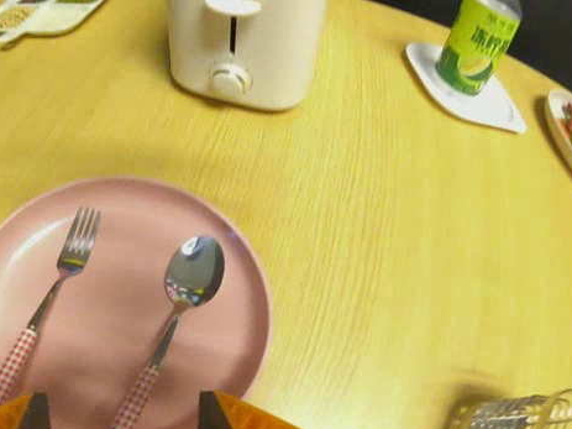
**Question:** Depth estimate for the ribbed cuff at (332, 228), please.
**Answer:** This image doesn't seem to have a ribbed cuff in it.

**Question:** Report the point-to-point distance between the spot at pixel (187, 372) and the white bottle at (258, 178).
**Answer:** I don't see any white bottle in this image.

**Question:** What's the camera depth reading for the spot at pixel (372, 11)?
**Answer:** 52.5 cm

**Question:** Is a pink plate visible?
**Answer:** Yes

